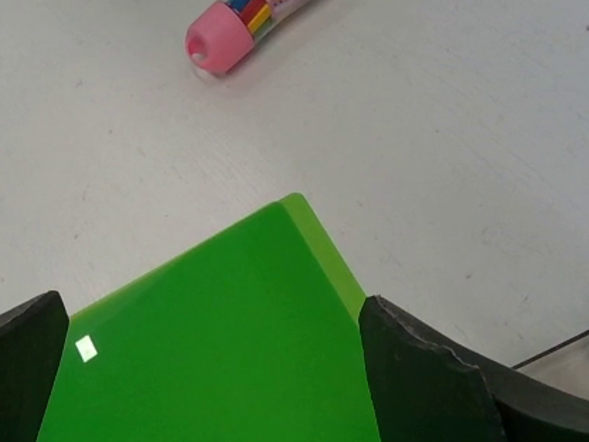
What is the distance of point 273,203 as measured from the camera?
366 millimetres

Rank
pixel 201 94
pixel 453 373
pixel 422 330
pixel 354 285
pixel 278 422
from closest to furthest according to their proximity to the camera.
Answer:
pixel 453 373 < pixel 422 330 < pixel 278 422 < pixel 354 285 < pixel 201 94

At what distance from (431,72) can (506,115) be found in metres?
0.058

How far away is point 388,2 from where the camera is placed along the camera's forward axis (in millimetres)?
417

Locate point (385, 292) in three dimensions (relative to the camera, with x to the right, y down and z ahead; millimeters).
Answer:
(52, 41, 325)

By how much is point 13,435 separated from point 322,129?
0.304 metres

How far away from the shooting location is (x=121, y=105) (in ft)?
1.429

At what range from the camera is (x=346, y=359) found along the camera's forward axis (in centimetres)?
31.3

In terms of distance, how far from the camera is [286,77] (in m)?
0.409

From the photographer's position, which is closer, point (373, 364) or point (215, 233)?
point (373, 364)

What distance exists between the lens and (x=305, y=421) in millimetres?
302

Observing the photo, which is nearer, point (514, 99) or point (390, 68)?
point (514, 99)

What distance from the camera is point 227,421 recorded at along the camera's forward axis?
30.9cm

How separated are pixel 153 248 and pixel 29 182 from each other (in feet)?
0.447

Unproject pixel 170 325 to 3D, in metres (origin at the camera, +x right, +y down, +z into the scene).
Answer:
(-0.079, 0.066, 0.343)

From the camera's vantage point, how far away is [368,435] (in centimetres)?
29.3

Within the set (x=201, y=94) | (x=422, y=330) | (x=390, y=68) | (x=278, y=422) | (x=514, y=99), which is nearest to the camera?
(x=422, y=330)

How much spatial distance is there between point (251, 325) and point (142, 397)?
80 mm

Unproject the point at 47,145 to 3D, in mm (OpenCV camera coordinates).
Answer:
(-202, -62, 436)

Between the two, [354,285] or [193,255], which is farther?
[193,255]

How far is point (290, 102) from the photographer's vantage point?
39.9 centimetres

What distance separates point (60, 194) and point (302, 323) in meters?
0.218

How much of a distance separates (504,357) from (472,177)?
0.353ft
